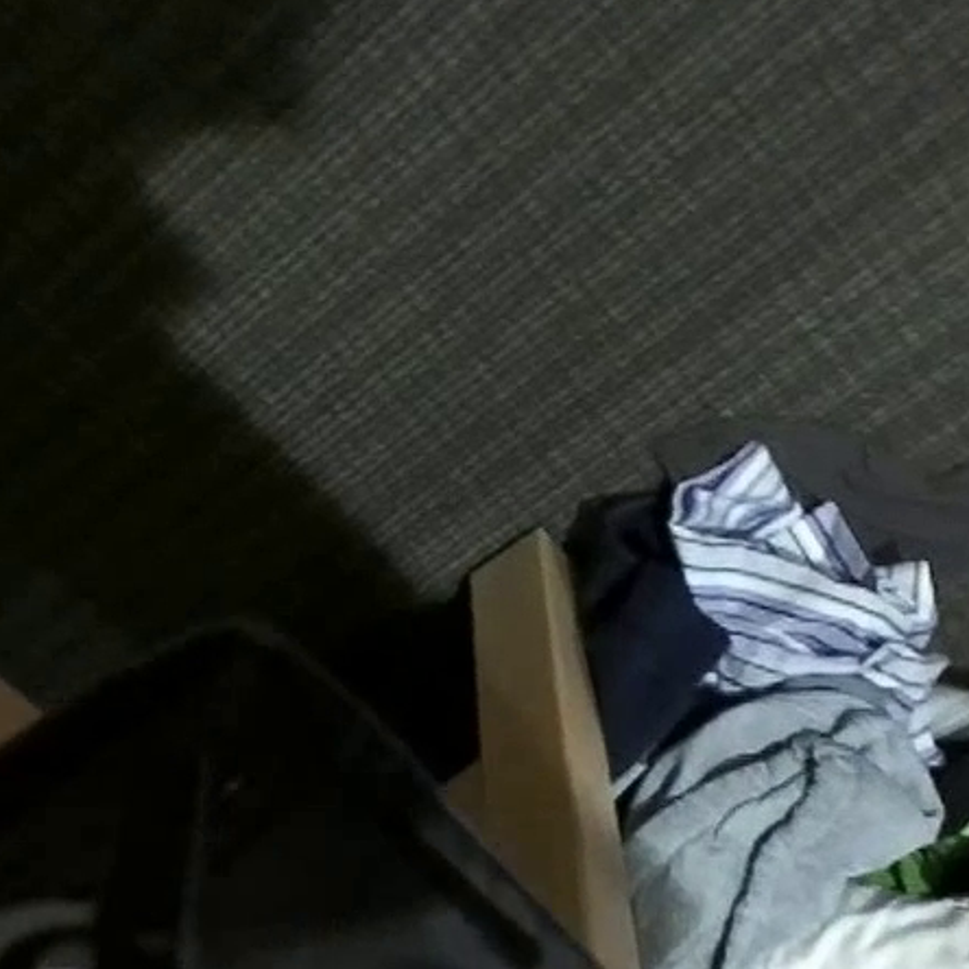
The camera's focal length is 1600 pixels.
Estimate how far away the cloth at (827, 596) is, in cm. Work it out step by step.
True size ≈ 17.5 cm
Endpoints: (672, 543), (932, 633)
Size in the image = √((932 - 672)² + (633 - 543)²) = 275 px
Depth = focal length · true size / size in the image = 1600 · 17.5 / 275 = 101.8 cm
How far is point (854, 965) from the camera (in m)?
1.02
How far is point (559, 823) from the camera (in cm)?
84.5
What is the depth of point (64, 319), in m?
1.01
